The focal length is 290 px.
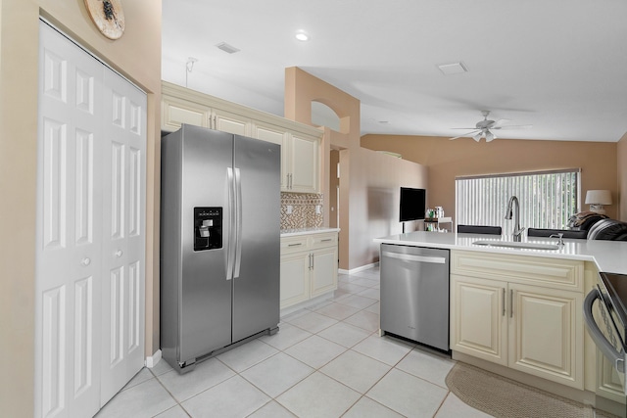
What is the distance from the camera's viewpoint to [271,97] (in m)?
5.40

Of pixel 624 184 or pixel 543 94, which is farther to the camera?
pixel 624 184

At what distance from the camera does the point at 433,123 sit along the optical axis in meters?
6.21

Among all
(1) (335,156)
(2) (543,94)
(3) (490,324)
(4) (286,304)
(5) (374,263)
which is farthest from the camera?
(1) (335,156)

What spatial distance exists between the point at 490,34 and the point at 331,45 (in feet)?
5.07

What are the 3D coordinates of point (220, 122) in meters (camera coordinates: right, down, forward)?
(-0.92, -0.86, 2.94)

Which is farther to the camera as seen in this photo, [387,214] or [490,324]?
[387,214]

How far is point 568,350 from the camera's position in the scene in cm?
179

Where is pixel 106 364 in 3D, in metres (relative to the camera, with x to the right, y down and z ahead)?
(-1.22, 0.92, 1.74)

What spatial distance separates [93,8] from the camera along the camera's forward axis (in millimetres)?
1573

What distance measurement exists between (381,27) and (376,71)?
1.05 metres

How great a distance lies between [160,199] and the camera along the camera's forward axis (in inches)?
91.5

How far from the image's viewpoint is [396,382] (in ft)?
6.63

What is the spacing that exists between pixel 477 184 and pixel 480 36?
5476 millimetres

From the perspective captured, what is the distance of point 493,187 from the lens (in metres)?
7.16

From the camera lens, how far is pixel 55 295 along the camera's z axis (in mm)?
1400

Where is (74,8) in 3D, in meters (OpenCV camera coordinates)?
(-1.19, -1.00, 1.47)

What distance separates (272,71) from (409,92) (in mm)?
2030

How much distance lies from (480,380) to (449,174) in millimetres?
6609

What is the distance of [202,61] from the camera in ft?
13.0

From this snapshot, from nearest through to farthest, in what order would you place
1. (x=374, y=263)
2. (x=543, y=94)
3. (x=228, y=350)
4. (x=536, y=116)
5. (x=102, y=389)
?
(x=102, y=389), (x=228, y=350), (x=543, y=94), (x=536, y=116), (x=374, y=263)

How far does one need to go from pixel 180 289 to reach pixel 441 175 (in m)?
7.44

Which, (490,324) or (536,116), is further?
(536,116)
